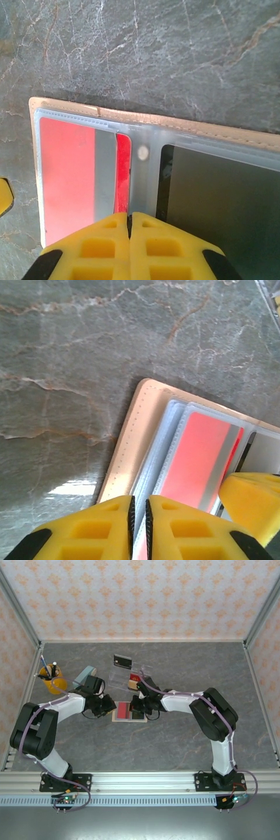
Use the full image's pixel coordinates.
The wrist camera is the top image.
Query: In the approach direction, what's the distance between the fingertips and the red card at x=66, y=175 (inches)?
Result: About 1.4 in
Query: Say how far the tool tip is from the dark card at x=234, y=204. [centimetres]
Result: About 4.2 cm
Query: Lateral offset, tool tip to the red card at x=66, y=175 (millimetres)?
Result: Left: 36 mm
